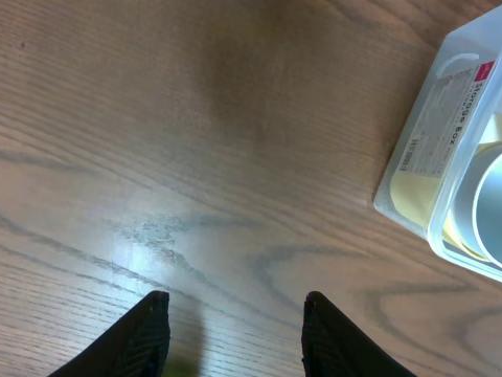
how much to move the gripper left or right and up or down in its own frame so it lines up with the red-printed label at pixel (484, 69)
16 cm to the right, 5 cm up.
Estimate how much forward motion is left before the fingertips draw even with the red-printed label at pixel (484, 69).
~15 cm.
